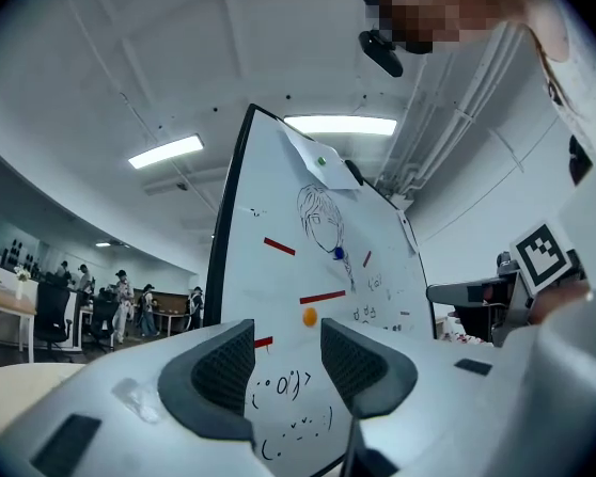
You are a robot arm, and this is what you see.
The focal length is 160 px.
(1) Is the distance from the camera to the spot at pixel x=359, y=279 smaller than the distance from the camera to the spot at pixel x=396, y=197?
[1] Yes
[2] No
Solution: [1] Yes
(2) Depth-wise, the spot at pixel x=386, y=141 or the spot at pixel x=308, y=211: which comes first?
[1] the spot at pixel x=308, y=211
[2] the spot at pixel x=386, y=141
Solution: [1] the spot at pixel x=308, y=211
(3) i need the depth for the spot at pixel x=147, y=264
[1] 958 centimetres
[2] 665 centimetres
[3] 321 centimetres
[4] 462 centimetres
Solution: [3] 321 centimetres
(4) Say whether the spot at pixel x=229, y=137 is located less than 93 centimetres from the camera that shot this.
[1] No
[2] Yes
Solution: [1] No
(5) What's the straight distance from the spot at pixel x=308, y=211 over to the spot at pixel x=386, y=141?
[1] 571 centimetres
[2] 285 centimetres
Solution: [2] 285 centimetres
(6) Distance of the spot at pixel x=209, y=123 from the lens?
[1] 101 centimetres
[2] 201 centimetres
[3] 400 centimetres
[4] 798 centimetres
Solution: [2] 201 centimetres
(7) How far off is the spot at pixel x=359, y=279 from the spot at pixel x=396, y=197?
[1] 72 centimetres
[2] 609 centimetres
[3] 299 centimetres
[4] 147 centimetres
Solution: [3] 299 centimetres
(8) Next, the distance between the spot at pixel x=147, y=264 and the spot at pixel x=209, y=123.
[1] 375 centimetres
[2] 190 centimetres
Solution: [1] 375 centimetres
